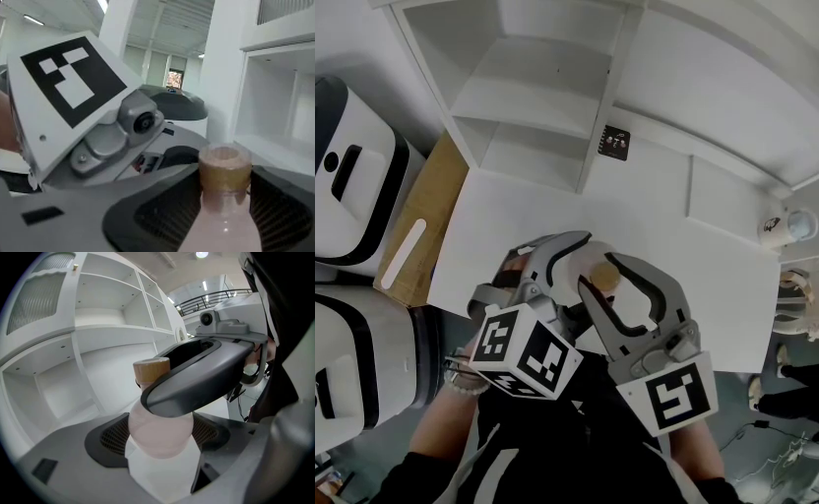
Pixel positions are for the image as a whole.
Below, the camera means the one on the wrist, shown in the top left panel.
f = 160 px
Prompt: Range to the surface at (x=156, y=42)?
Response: It's about 5070 mm away.

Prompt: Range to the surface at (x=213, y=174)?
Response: It's about 98 mm away.

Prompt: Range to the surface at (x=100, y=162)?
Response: It's about 107 mm away.

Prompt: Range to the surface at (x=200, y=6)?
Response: It's about 2421 mm away.

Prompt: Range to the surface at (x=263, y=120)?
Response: It's about 432 mm away.

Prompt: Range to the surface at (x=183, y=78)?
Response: It's about 5420 mm away.

